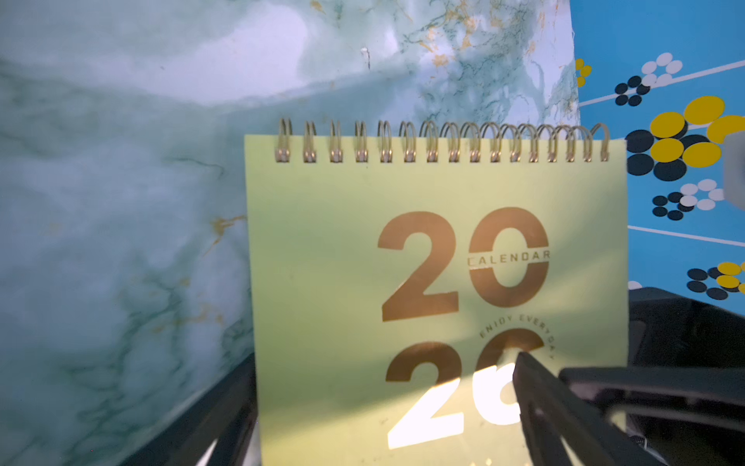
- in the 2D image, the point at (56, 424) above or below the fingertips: below
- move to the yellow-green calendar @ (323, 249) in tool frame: left: 2.1 cm, up: 4.0 cm, forward: 1.2 cm
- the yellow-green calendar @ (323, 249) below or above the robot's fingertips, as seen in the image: above
